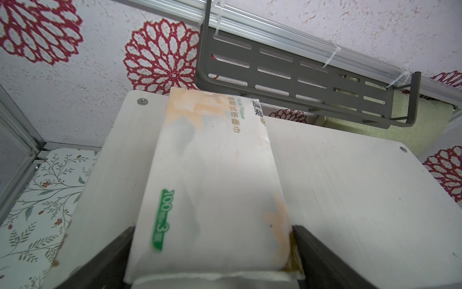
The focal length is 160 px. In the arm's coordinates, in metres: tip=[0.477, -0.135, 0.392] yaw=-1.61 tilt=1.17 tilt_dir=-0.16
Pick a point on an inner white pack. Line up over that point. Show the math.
Inner white pack: pixel (212, 206)
Spot straight below the gripper: (219, 234)
Offset right in the picture ≈ -0.009 m
Offset up in the picture ≈ 0.009 m
Picture right, in the arm's axes = (cos(yaw), sin(yaw)) = (cos(-1.61), sin(-1.61)) = (-0.039, -0.999)
Picture up, in the arm's axes = (-sin(yaw), cos(yaw)) = (0.999, -0.039)
Move = offset right × picture right + offset up × picture up = -0.009 × (-0.039, -0.999) + 0.009 × (0.999, -0.039) = (0.009, 0.009) m
Goal = tip + move = (0.477, -0.135) + (0.009, 0.009) = (0.486, -0.126) m
Distance to move = √(0.009² + 0.009²) = 0.013 m
Lined up already (within 0.02 m)? 0.013 < 0.02, so yes
